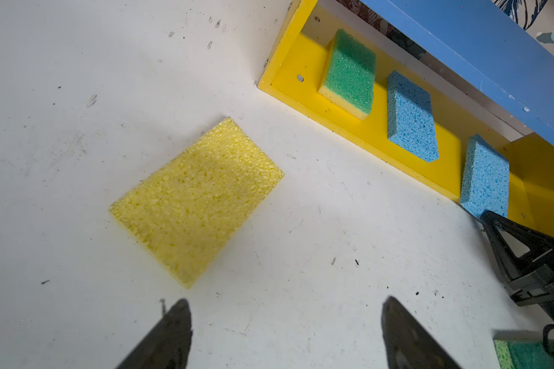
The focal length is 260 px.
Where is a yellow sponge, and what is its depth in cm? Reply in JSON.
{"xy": [197, 199], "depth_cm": 20.4}
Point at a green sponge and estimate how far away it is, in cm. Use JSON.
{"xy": [351, 73], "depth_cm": 33.6}
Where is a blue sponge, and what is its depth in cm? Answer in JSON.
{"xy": [411, 115], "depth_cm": 36.6}
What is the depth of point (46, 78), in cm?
20.5
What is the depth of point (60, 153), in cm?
18.9
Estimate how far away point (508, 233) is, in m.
0.350
